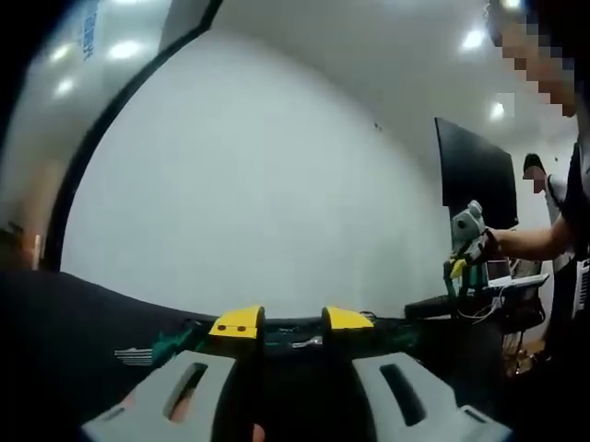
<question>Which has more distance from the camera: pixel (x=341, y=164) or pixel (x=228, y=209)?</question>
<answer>pixel (x=341, y=164)</answer>
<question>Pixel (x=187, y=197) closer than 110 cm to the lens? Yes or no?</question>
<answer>yes</answer>
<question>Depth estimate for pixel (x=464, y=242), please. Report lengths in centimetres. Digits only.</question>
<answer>33.8</answer>
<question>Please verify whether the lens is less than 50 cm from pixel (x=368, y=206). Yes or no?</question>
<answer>no</answer>
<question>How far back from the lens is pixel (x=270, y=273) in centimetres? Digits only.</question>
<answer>67.9</answer>
